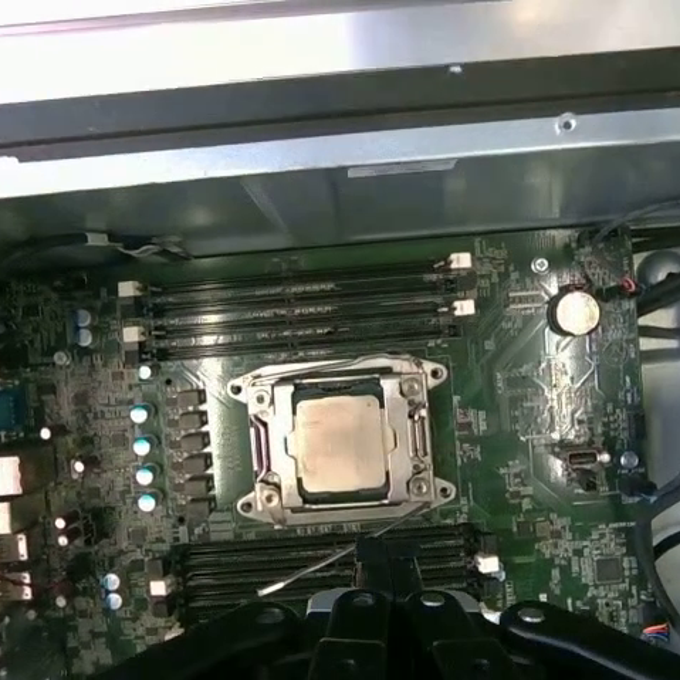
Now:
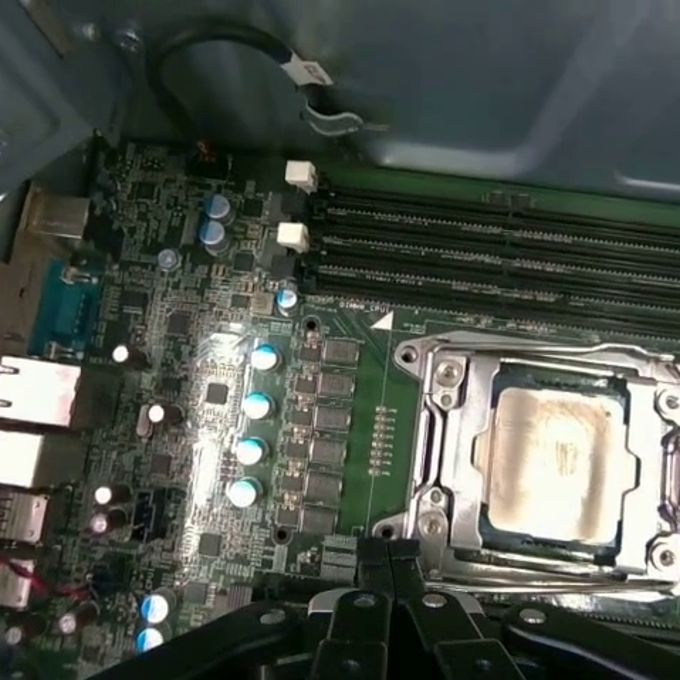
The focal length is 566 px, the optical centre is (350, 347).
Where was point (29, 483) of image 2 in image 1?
[9, 531]
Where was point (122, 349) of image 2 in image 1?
[46, 430]
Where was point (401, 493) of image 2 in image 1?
[249, 480]
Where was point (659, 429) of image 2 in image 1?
[405, 407]
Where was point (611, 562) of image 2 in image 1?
[385, 497]
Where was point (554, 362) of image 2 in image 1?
[331, 376]
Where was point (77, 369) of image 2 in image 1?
[17, 458]
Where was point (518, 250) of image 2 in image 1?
[297, 301]
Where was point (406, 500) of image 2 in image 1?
[253, 484]
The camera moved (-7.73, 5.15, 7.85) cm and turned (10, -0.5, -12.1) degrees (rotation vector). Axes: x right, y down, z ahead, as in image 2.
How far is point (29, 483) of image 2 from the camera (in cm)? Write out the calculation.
In image 1: (9, 531)
Lens distortion: small
Corrected for the turn = (9, 531) rotated by (-10, 0.5, 12.1) degrees = (-49, 563)
Shift in y = 563 - 483 = 80 px
Pixels from centre = 563 - 347 = 216 px
Depth = (focal length * move down - pixels from centre * move ahead) / shift = (566 * 5.15 - 216 * 7.85) / 80 = (2914.9 - 1695.6) / 80 = 1219.3 / 80 = 15.2 cm
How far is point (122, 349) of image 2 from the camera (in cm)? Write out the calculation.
In image 1: (46, 430)
Lens distortion: small
Corrected for the turn = (46, 430) rotated by (-10, 0.5, 12.1) degrees = (21, 465)
Shift in y = 465 - 349 = 116 px
Pixels from centre = 465 - 347 = 118 px
Depth = (focal length * move down - pixels from centre * move ahead) / shift = (566 * 5.15 - 118 * 7.85) / 116 = (2914.9 - 926.3) / 116 = 1988.6 / 116 = 17.1 cm
